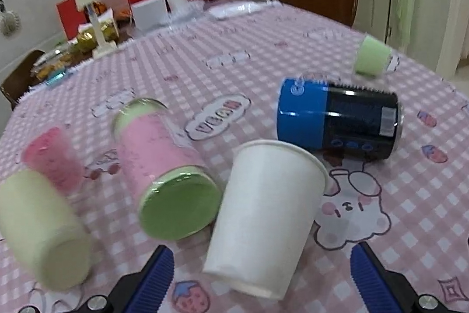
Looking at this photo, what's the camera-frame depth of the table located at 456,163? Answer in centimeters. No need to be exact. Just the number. 24
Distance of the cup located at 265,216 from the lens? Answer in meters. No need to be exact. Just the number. 0.15
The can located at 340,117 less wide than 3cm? Nope
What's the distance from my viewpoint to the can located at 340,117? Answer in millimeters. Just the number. 215
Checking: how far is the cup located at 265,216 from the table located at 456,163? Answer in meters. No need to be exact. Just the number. 0.23
